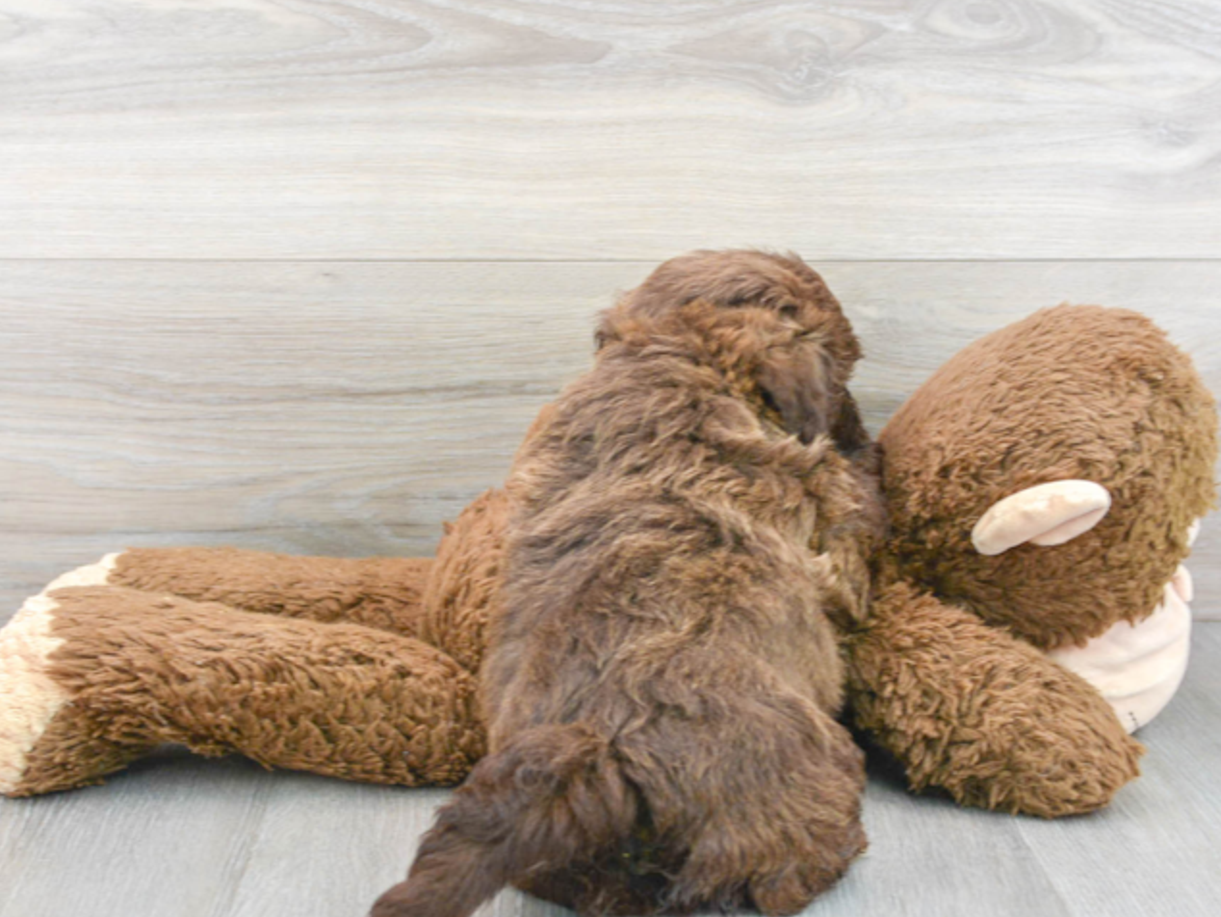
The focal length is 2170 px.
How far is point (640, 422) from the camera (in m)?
0.884
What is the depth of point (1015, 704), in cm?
91.9
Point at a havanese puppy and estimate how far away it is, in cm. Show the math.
Pixel: (673, 623)
Opposite edges: (586, 912), (777, 259)
Size in the image = √((777 - 586)² + (912 - 259)²) = 680 px
Physical size ≈ 26.9 cm
Depth = focal length · physical size / size in the image = 2170 · 26.9 / 680 = 85.8 cm
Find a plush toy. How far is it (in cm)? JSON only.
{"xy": [929, 675], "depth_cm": 93.2}
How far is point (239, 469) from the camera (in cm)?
110.4
